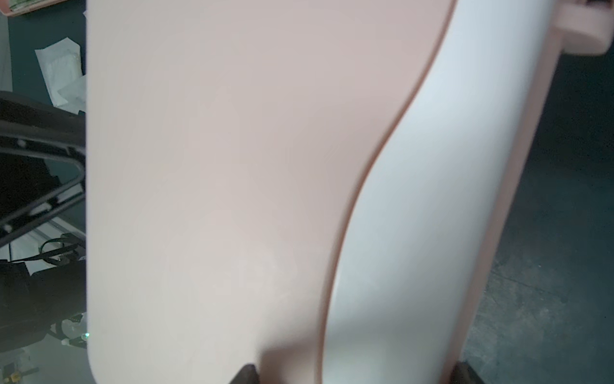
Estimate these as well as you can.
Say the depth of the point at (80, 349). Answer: 556 millimetres
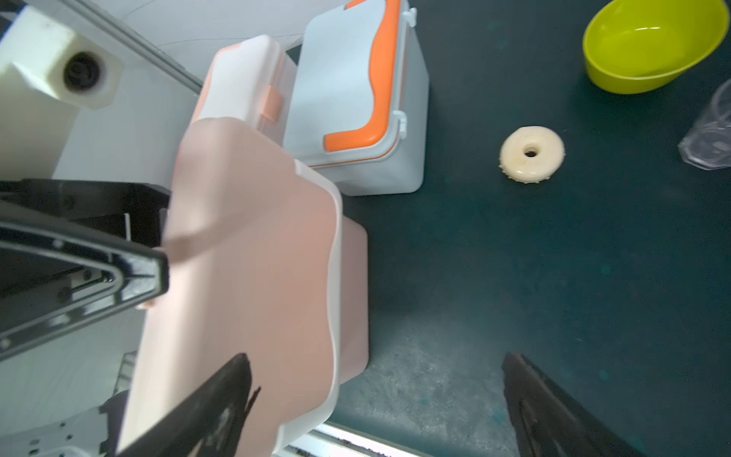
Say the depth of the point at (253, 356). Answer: 175 millimetres
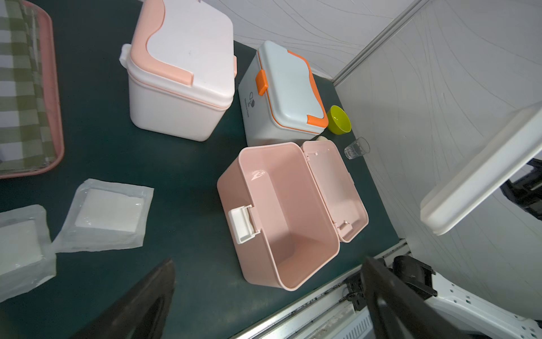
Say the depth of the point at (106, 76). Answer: 356 millimetres
